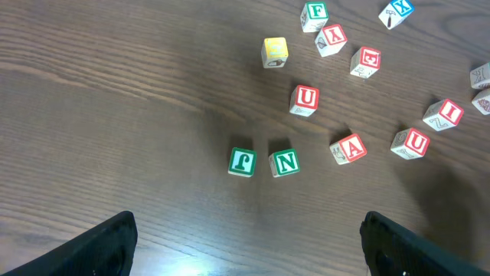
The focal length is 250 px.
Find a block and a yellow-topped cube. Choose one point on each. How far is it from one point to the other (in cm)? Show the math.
Block: at (445, 112), depth ≈ 34.4 cm
Yellow-topped cube: at (274, 53), depth ≈ 34.2 cm
Difference across the image ≈ 25.2 cm
Depth difference = 34.4 - 34.2 = 0.2 cm
Distance = √(difference across the image² + depth difference²) = √(25.2² + 0.2²) = 25.2 cm
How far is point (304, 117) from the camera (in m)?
0.356
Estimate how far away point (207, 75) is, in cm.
35.7
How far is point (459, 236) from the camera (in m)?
0.339
